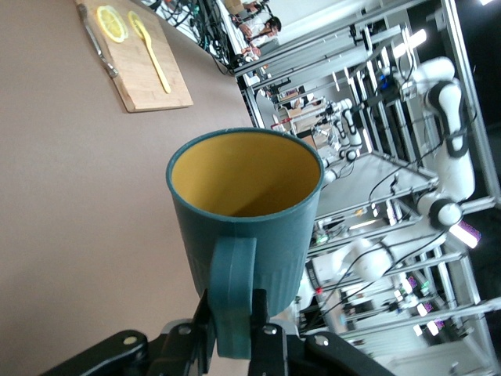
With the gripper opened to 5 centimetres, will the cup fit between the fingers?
No
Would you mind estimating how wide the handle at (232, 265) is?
Roughly 1.7 centimetres
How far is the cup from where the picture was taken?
Roughly 19.6 centimetres
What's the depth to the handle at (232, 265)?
Roughly 11.9 centimetres
